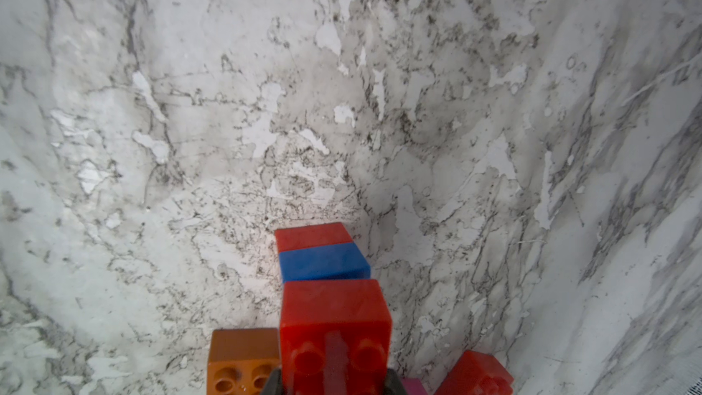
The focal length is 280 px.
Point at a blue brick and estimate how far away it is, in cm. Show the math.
Pixel: (337, 260)
Edge pixels: (280, 264), (365, 260)
Size in pixels = √((365 − 280)² + (264 − 260)²) = 85 px
Physical size ≈ 3.1 cm
Distance from the camera = focal length × physical size ÷ size in pixels = 280 × 3.1 ÷ 85 = 10.2 cm
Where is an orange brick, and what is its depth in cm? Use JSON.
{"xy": [245, 351], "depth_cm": 13.1}
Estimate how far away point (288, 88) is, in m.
0.11
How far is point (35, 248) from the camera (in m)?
0.10
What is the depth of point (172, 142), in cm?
10.3
